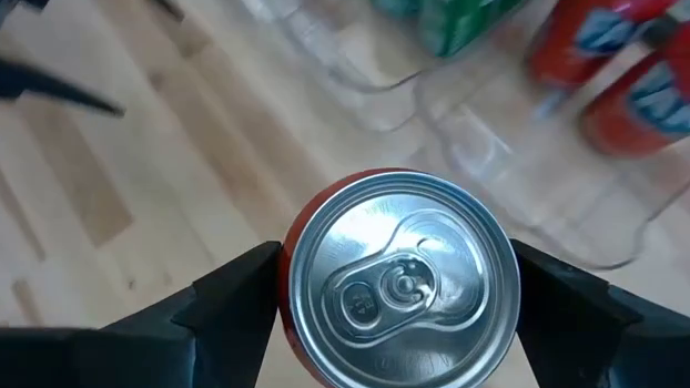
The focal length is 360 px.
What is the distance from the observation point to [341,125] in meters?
0.350

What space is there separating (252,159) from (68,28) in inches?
11.21

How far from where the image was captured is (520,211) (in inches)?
12.23

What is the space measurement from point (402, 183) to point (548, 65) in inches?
11.14

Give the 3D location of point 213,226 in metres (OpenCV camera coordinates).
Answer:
(-0.124, 0.031, 0.341)

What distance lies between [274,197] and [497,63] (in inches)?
9.87

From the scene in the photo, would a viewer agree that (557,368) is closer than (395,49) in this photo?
Yes

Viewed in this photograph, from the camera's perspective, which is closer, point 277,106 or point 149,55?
point 277,106

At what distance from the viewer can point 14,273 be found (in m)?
0.353

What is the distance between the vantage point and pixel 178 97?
0.379 meters

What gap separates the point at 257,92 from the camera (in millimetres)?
369

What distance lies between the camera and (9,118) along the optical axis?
39.7cm

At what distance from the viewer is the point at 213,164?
0.356 m

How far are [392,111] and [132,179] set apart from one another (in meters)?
0.267

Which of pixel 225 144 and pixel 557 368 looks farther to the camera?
pixel 225 144

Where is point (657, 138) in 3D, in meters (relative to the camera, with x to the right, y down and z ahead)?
(0.224, -0.040, 0.251)

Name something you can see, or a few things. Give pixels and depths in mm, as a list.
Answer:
- held red can [401, 285]: 84 mm
- red cans [655, 97]: 230 mm

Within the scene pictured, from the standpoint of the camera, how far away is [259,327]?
0.086 meters
